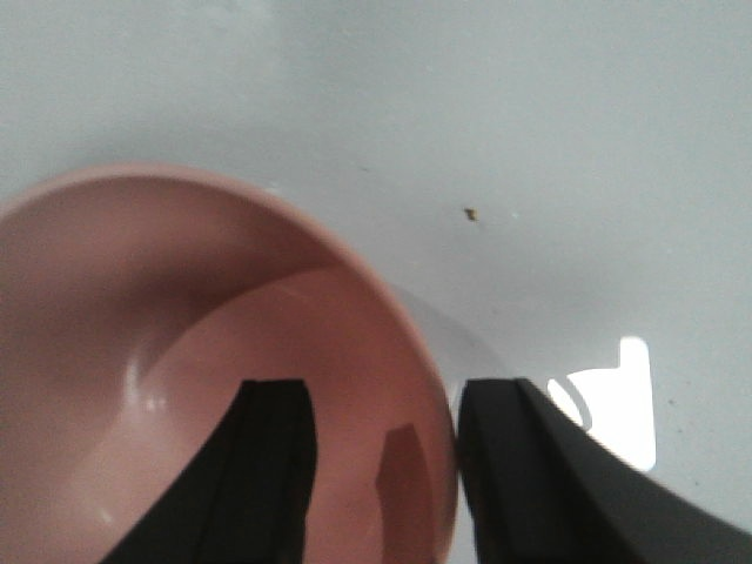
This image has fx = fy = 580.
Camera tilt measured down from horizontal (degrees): 82
